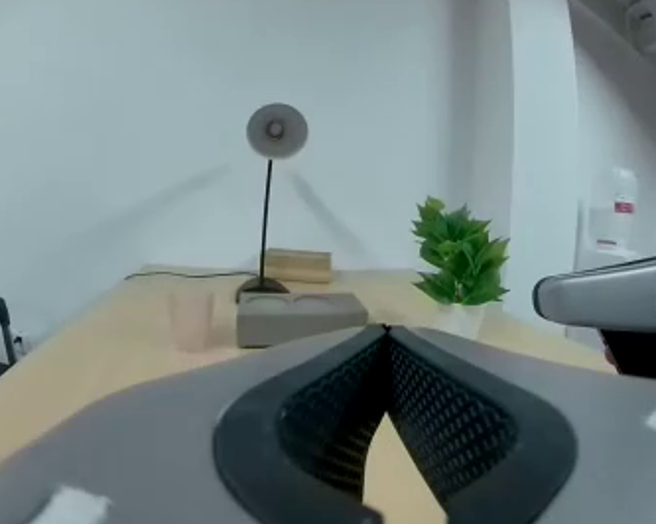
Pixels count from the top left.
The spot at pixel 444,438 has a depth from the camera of 77 millimetres.
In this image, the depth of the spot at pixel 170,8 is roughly 783 millimetres.
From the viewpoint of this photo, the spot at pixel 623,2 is 1163 millimetres away.
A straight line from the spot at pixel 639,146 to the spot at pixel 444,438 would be 3158 millimetres long.
